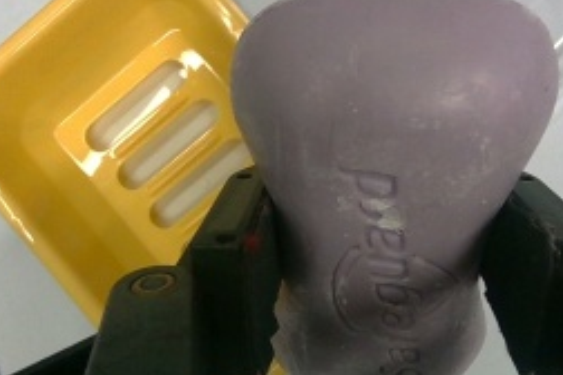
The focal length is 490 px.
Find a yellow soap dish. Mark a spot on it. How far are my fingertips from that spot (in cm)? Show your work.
Where the fingertips would meet: at (376, 220), depth ~ 11.4 cm
Yellow soap dish: at (99, 150), depth ~ 16.7 cm
Forward = object depth - fingertip depth = 16.7 - 11.4 = 5.3 cm
Right of the fingertips ~ -9.1 cm
Down from the fingertips ~ -2.0 cm
Total distance = sqrt(forward**2 + right**2 + down**2) = sqrt(5.3**2 + (-9.1)**2 + (-2.0)**2) = 10.7 cm
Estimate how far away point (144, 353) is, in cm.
5.8
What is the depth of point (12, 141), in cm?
15.4
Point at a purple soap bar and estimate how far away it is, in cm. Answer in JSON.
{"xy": [396, 74], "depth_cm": 6.7}
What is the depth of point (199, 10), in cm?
14.5
